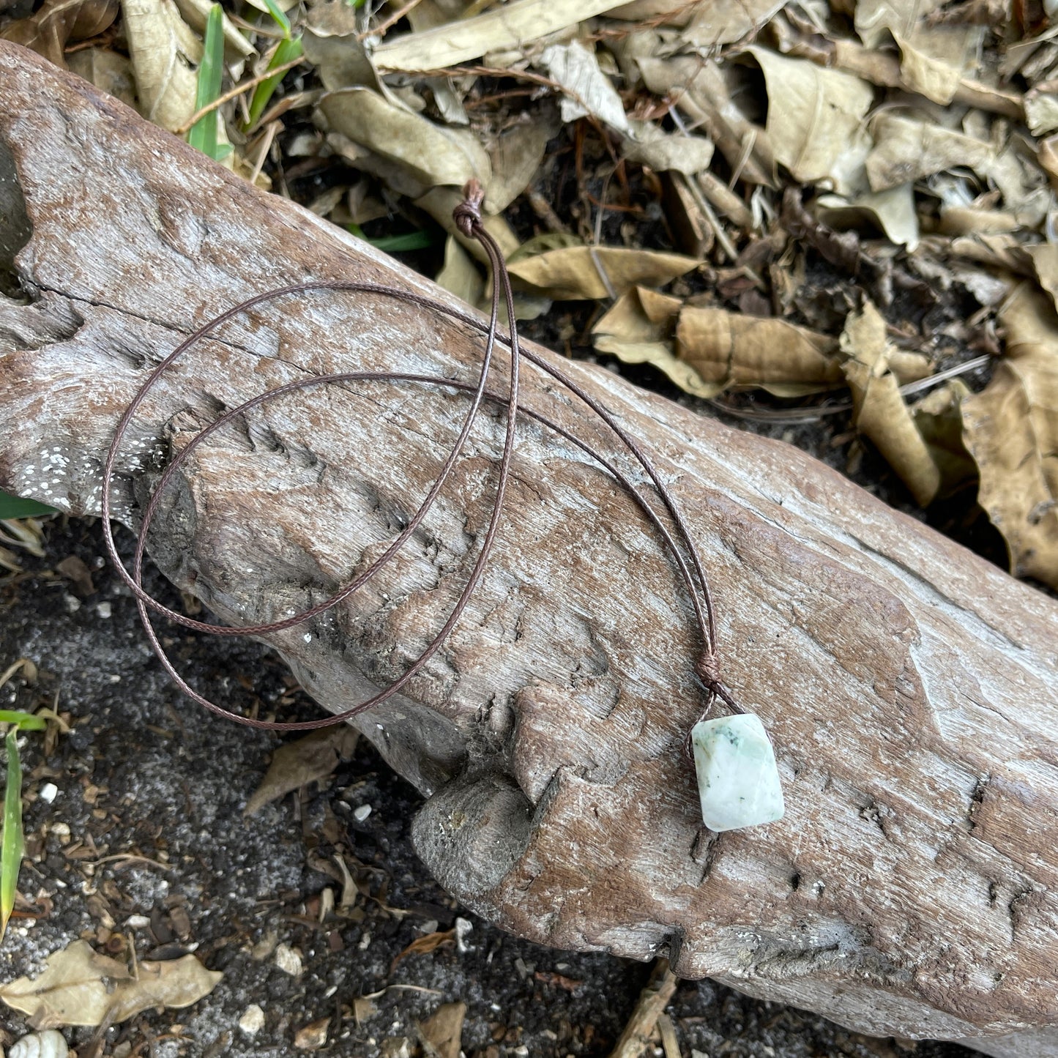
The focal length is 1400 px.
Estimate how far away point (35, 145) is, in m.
0.28
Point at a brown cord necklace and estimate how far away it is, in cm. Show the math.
Location: (705, 736)
Edges: (181, 345), (774, 758)
Apparent size = sqrt((774 - 181)**2 + (758 - 345)**2) = 723 px
True size ~ 14.0 cm
Depth = focal length * true size / apparent size = 1400 * 14.0 / 723 = 27.1 cm
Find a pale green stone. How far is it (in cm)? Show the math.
Location: (736, 772)
Edges: (723, 716), (748, 825)
Apparent size = sqrt((748 - 723)**2 + (825 - 716)**2) = 112 px
True size ~ 2.1 cm
Depth = focal length * true size / apparent size = 1400 * 2.1 / 112 = 26.2 cm
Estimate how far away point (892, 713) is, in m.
0.28
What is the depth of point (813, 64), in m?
0.36
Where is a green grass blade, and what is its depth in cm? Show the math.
Location: (273, 83)
Edges: (247, 127), (289, 23)
Apparent size = sqrt((289 - 247)**2 + (127 - 23)**2) = 112 px
True size ~ 2.6 cm
Depth = focal length * true size / apparent size = 1400 * 2.6 / 112 = 32.5 cm
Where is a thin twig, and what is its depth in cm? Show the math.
Location: (237, 92)
Edges: (173, 129), (302, 55)
Apparent size = sqrt((302 - 173)**2 + (129 - 55)**2) = 149 px
True size ~ 3.4 cm
Depth = focal length * true size / apparent size = 1400 * 3.4 / 149 = 31.9 cm
